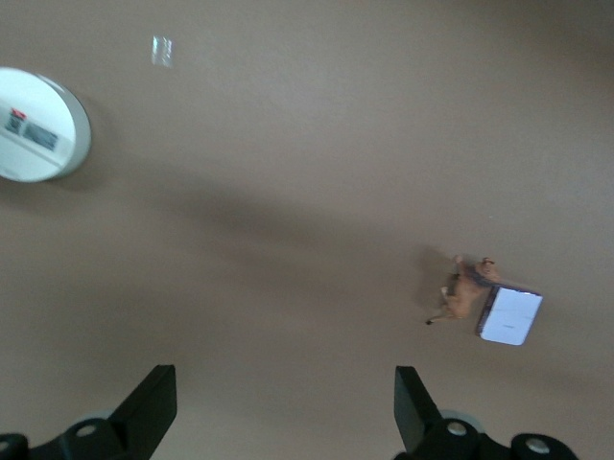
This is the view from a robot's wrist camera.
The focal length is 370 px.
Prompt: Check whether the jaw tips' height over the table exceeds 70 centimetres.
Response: no

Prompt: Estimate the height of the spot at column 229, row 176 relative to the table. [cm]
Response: Its height is 0.0 centimetres.

